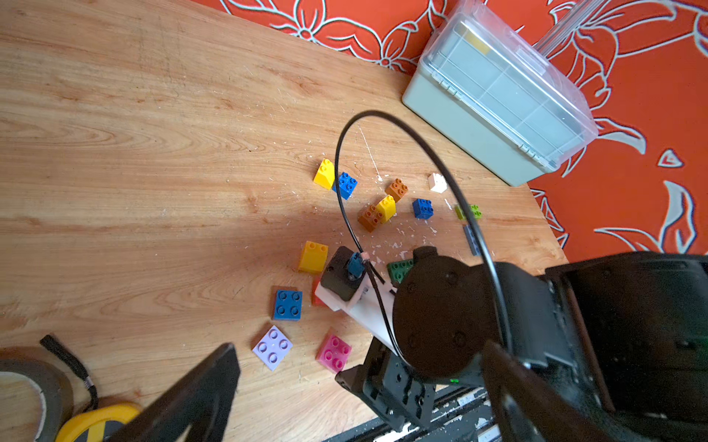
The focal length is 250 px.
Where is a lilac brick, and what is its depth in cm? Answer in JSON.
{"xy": [274, 346], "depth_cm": 28.0}
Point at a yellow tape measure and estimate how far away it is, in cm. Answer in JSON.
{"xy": [89, 427], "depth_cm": 20.1}
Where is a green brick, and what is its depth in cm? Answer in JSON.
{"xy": [394, 269], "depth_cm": 40.7}
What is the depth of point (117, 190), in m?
0.30
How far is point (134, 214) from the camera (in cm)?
29.4
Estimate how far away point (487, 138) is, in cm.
60.7
